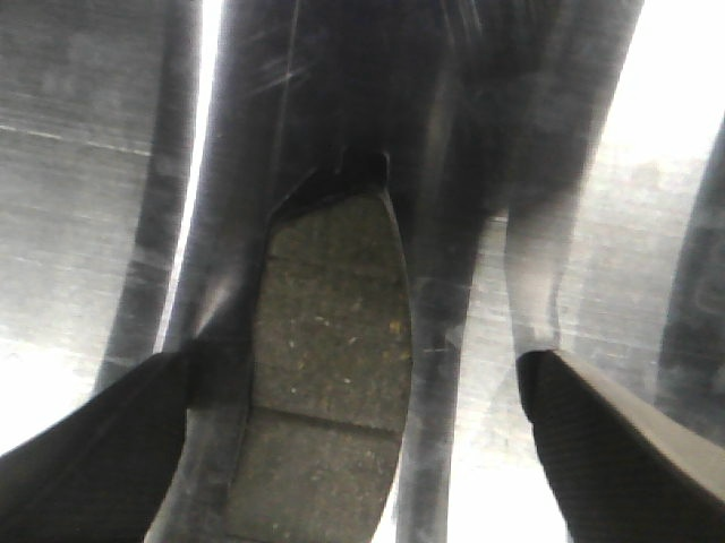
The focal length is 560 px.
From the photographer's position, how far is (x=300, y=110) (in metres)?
0.127

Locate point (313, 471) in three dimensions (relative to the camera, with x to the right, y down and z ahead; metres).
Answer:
(-0.010, 0.046, 0.117)

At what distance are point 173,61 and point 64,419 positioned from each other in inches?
3.05

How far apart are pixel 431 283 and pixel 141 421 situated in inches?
2.71

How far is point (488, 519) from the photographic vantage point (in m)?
0.145

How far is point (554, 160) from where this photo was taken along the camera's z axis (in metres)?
0.127

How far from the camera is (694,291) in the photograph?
5.22 inches

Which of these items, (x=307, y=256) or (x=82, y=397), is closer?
(x=307, y=256)

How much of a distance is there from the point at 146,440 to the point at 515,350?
3.34 inches

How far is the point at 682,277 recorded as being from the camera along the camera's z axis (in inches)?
5.19

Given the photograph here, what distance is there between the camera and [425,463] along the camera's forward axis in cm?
14.4

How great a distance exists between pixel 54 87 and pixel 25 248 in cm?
3.8

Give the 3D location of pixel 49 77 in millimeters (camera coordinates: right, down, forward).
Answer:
(-69, -39, 126)

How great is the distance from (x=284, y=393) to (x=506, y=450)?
0.206 ft

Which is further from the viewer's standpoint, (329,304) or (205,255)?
(205,255)

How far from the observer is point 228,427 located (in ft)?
0.466

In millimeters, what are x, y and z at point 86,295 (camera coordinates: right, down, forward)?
(-65, 10, 134)

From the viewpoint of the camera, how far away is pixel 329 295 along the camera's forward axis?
0.111 metres

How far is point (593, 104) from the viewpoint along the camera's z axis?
0.410 feet

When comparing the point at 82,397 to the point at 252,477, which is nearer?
the point at 252,477

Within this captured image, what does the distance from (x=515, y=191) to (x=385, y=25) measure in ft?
0.155
